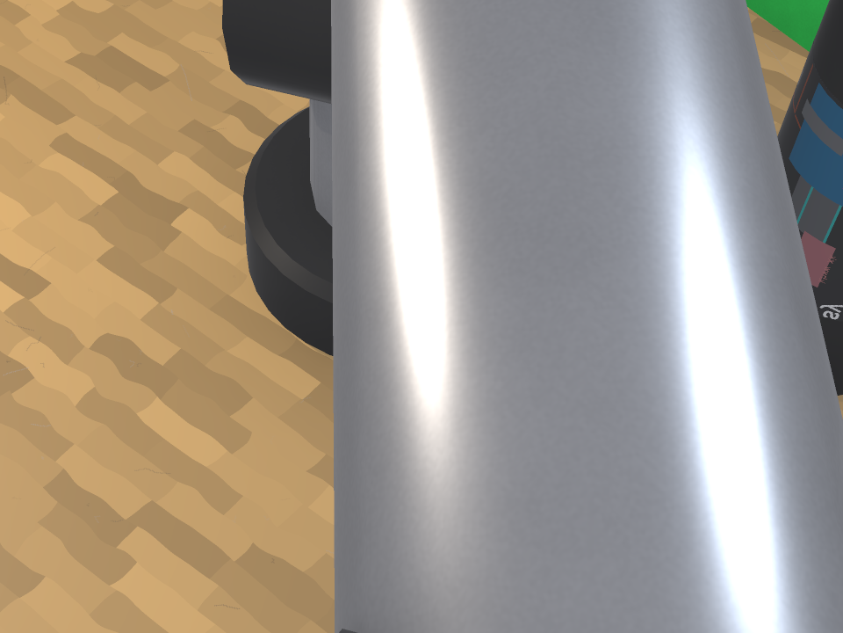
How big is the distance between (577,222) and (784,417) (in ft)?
0.100

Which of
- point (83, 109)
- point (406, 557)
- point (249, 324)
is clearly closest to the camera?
point (406, 557)

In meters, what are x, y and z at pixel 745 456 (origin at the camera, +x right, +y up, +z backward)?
(0.033, -0.014, -0.131)

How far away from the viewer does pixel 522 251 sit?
143mm

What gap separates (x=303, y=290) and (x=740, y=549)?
29.0cm

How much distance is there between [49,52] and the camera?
512 mm

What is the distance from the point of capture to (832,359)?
0.412m

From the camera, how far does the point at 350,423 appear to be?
15.3 cm

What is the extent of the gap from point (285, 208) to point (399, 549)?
29.3 centimetres

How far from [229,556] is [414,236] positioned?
246 millimetres

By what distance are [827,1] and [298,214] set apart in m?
0.250

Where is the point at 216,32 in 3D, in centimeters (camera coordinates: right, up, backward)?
(-8.4, 11.6, -52.6)

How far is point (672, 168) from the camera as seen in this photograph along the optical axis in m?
0.148

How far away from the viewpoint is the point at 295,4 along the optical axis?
33.4cm

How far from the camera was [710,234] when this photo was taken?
0.477 ft

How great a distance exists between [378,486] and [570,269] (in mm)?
32

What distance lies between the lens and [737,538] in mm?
125

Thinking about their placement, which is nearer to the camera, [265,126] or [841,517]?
[841,517]

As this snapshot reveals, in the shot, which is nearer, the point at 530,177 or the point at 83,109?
the point at 530,177

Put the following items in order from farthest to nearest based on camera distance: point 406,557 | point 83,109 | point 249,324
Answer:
1. point 83,109
2. point 249,324
3. point 406,557

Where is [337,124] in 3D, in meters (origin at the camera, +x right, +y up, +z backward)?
(-0.012, 0.027, -0.182)

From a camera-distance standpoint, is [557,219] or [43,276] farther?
[43,276]

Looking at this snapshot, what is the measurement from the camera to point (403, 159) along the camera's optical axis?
0.520 feet
